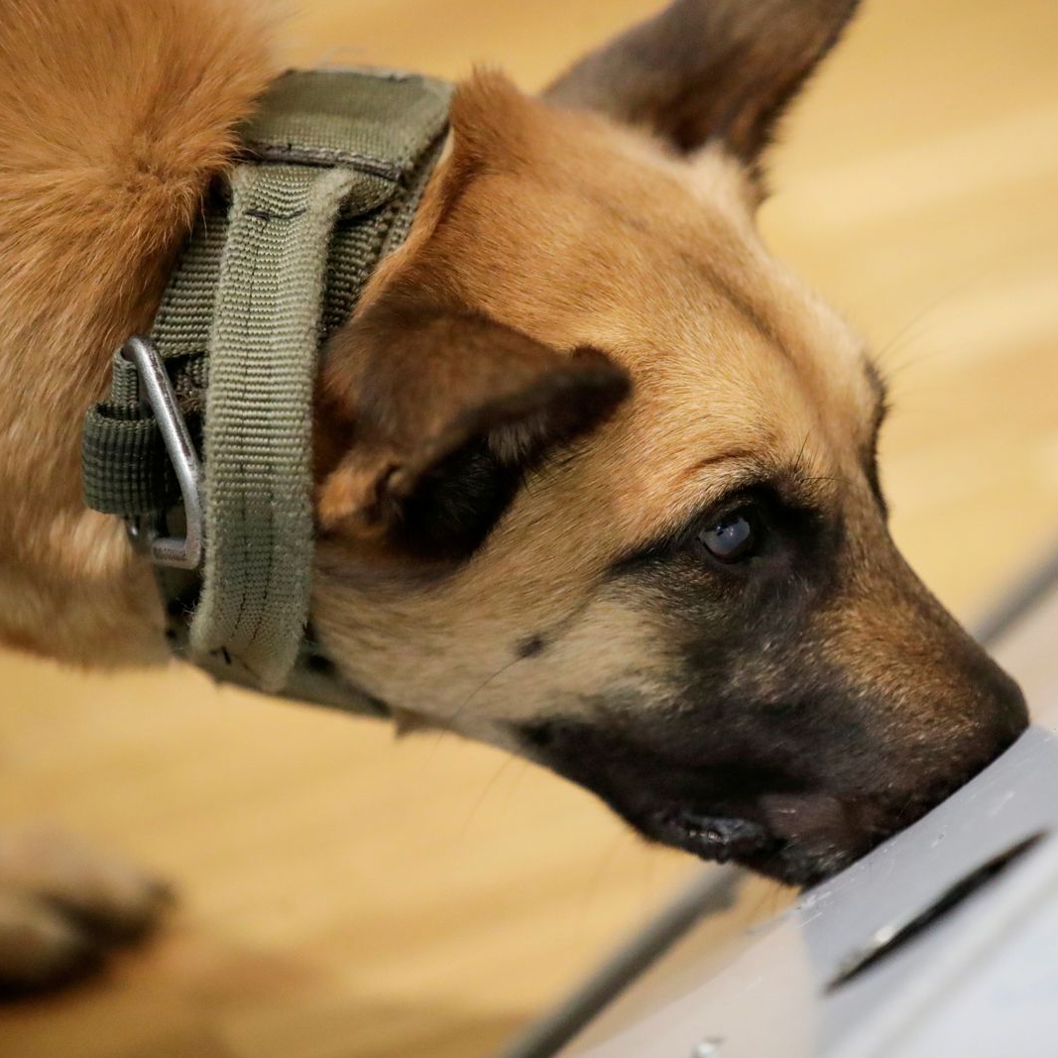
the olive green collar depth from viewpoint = 41.1 cm
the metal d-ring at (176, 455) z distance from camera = 41.0 cm
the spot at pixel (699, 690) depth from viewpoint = 46.8 cm
